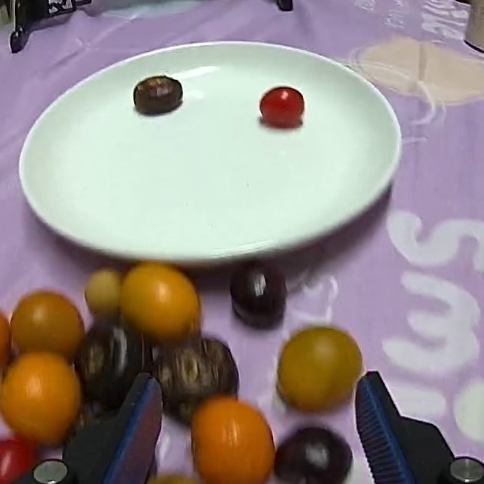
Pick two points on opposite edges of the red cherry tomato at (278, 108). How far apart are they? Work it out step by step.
Actual size ≈ 3.3 cm
Edge pixels: (259, 108), (305, 108)
Size in pixels = 305 - 259 = 46 px
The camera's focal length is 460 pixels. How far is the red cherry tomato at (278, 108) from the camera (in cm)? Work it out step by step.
Depth = focal length * actual size / size in pixels = 460 * 3.3 / 46 = 33.0 cm
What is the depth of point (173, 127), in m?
0.33
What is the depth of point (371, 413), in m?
0.10
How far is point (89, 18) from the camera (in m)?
0.55
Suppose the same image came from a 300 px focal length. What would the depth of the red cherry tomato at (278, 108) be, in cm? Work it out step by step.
Depth = focal length * actual size / size in pixels = 300 * 3.3 / 46 = 21.5 cm
